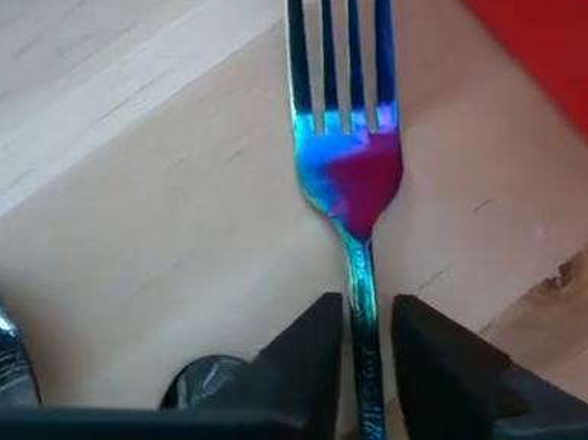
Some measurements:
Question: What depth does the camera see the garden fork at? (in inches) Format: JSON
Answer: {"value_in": null}

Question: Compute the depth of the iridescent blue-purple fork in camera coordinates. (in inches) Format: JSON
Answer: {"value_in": 4.1}

